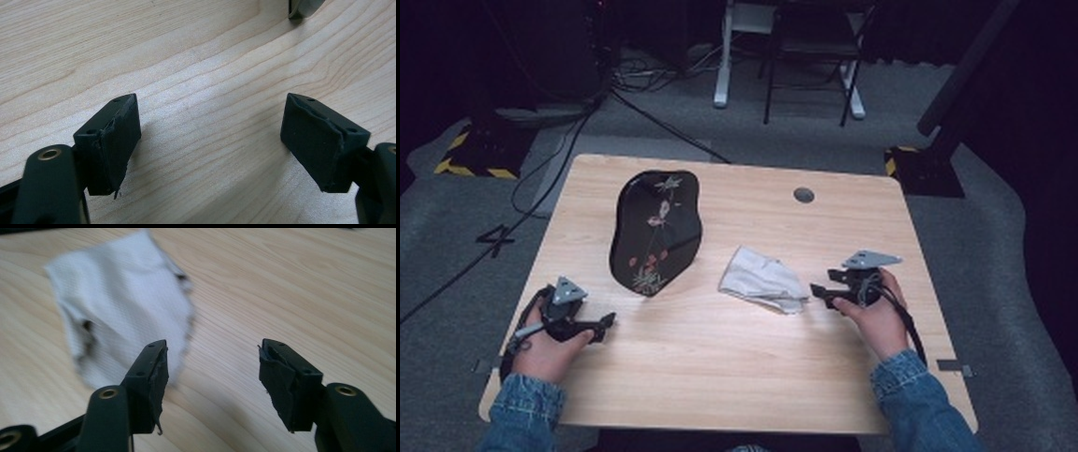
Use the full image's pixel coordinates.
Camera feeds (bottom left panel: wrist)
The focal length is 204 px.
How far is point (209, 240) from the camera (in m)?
0.22
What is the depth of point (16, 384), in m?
0.14
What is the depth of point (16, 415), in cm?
12.8
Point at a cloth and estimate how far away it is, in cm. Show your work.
Pixel: (122, 307)
Edges: (66, 334), (189, 297)
Apparent span = sqrt((189 - 66)^2 + (334 - 297)^2) = 128 px
Actual span: about 10.4 cm
Depth = focal length * actual span / apparent span = 204 * 10.4 / 128 = 16.6 cm
